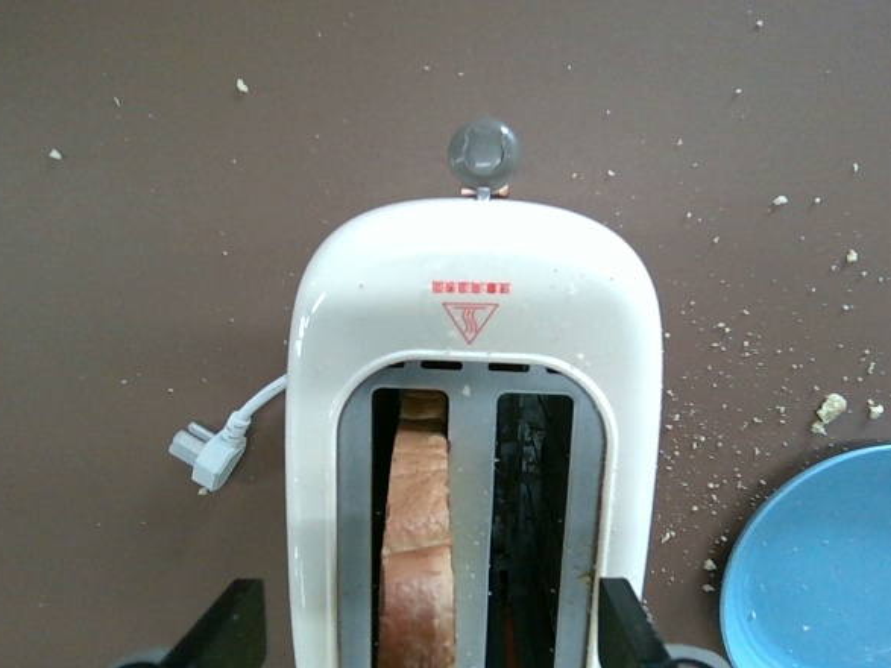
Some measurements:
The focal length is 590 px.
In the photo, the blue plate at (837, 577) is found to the right of the gripper.
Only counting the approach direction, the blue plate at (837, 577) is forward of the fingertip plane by 7.9 inches.
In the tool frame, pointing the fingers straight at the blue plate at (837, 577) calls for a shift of 9.6 inches to the right and 3.4 inches down.
